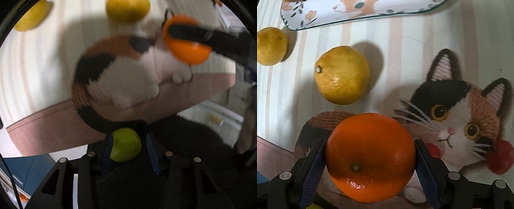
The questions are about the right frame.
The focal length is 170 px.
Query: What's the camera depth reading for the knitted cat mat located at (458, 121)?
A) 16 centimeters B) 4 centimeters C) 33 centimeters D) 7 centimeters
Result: A
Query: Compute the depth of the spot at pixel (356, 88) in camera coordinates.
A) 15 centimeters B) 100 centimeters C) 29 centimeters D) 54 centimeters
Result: A
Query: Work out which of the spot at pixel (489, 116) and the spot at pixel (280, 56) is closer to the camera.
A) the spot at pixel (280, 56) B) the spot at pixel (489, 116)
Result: B
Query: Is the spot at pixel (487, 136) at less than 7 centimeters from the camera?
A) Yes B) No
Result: B
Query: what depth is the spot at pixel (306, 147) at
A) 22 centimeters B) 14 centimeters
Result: A
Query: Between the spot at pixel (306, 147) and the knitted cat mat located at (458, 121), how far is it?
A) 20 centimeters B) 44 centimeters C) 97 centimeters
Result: A
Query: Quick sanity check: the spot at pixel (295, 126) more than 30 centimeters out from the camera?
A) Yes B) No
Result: B
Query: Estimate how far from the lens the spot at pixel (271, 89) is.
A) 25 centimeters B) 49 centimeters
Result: A
